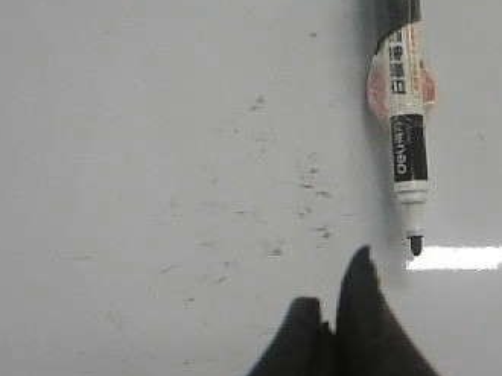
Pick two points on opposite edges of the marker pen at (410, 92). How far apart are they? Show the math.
Actual size: about 2.9 cm
Edge pixels: (367, 92), (434, 92)
Apparent size = 434 - 367 = 67 px
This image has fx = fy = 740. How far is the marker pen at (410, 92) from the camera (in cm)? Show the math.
Distance from the camera = focal length * actual size / apparent size = 740 * 2.9 / 67 = 32.0 cm
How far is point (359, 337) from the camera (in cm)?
10.6
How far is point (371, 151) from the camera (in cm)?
33.3
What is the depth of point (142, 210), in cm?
33.0
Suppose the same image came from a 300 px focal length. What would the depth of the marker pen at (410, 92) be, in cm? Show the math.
Distance from the camera = focal length * actual size / apparent size = 300 * 2.9 / 67 = 13.0 cm
